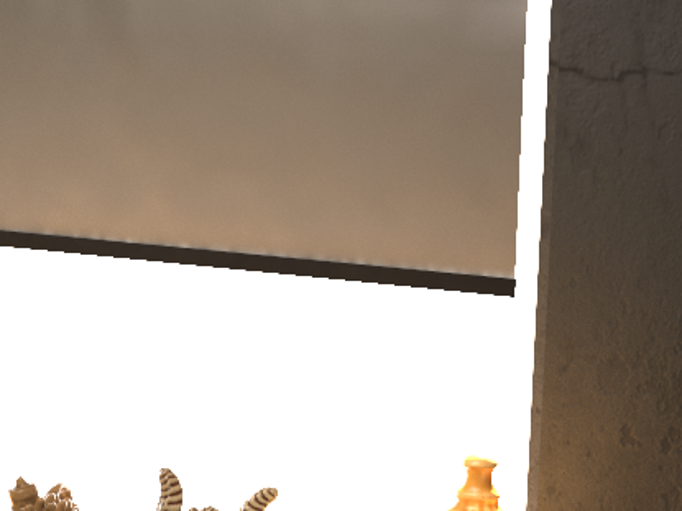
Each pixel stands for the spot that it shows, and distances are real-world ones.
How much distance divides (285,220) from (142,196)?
271 mm

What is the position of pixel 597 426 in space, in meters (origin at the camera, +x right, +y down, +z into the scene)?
(0.36, 0.24, 2.16)

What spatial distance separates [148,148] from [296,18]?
36 cm

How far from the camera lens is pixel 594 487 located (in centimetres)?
217

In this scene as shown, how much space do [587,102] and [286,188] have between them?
0.59 metres

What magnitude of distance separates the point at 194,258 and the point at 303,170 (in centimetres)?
25

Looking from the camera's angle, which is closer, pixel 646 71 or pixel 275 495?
pixel 275 495

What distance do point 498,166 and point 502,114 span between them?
0.28 ft

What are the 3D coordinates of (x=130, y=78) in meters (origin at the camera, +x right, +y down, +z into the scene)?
(-0.37, -0.31, 2.56)

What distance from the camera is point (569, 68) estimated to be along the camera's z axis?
6.99ft

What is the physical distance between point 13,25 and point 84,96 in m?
0.20

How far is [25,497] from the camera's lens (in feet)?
6.51

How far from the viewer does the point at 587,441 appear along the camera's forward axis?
217 cm

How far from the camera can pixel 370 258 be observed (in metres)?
2.47

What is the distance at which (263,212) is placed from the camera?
251cm

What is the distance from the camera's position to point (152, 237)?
101 inches

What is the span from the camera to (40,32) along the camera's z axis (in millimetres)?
2600

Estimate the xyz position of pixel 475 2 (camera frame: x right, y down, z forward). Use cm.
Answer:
(22, -41, 237)

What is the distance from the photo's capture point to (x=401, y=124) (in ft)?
7.96
